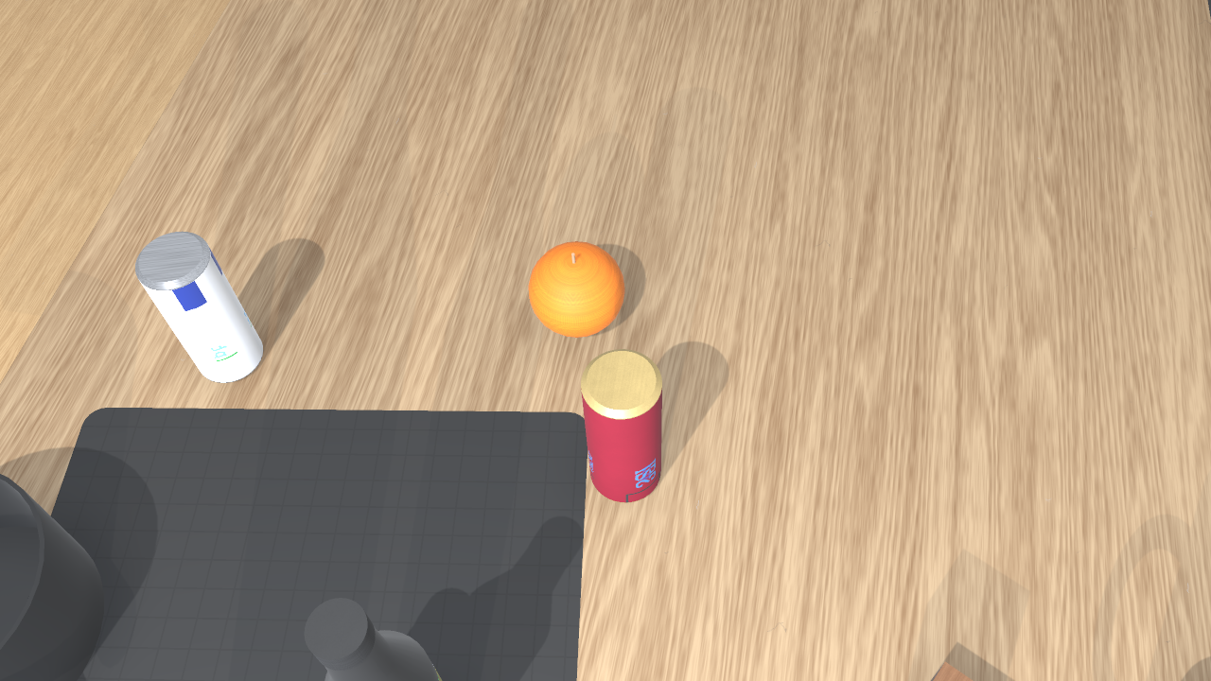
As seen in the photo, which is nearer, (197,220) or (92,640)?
(92,640)

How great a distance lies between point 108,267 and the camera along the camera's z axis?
3.048 ft

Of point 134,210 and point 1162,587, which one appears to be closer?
point 1162,587

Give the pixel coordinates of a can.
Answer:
(200, 305)

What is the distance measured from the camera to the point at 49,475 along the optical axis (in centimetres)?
81.8

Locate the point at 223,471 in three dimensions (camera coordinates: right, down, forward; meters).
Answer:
(-0.292, 0.100, 0.813)

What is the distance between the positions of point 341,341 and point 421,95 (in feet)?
0.948

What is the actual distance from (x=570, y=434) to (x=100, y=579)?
1.164ft

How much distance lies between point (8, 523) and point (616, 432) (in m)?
0.463

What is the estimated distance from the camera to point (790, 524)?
0.773m

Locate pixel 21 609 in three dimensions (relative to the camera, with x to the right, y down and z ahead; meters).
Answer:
(-0.414, 0.191, 0.754)

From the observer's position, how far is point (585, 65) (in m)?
1.047

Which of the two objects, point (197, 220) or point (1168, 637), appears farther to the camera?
point (197, 220)

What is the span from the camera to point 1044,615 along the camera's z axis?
2.391ft

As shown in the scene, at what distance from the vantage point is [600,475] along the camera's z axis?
75.9 centimetres

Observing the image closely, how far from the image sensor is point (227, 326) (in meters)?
0.806

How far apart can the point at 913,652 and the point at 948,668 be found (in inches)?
2.12

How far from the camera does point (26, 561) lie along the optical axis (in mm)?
774
